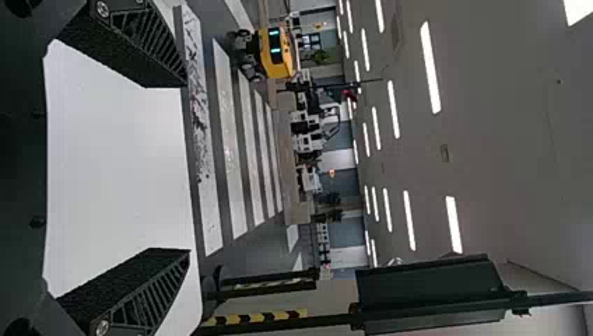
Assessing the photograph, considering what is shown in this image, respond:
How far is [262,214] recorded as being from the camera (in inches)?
183.41

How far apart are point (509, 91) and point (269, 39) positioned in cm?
314.2

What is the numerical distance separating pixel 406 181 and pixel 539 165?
4.087 metres

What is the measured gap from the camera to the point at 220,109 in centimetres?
333.8

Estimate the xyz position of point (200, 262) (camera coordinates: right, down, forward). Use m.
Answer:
(-0.803, 0.765, 2.418)

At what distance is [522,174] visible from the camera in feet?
8.283

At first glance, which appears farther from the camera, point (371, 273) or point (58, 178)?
point (371, 273)

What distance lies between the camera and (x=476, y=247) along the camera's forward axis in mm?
3521

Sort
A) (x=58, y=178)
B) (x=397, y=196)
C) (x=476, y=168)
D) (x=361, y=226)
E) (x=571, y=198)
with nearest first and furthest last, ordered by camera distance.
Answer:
(x=58, y=178) < (x=571, y=198) < (x=476, y=168) < (x=397, y=196) < (x=361, y=226)

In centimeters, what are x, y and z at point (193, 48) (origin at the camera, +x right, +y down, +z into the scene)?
(-99.1, -109.2, 278.7)

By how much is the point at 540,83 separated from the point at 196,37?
290.3cm

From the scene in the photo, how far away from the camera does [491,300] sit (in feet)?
4.834

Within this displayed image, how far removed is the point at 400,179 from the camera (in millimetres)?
6820

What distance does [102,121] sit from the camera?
1.568 ft

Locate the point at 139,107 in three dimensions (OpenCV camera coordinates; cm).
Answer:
(-31.3, -11.5, 58.3)

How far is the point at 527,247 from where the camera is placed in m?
2.579

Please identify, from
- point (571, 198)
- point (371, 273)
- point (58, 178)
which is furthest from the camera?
point (571, 198)

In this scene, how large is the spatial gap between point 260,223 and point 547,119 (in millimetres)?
3551

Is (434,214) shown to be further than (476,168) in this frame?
Yes

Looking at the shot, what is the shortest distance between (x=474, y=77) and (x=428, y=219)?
9.167 ft

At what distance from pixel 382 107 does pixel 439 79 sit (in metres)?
3.789

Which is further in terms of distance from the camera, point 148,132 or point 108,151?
point 148,132

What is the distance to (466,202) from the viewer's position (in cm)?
365.6
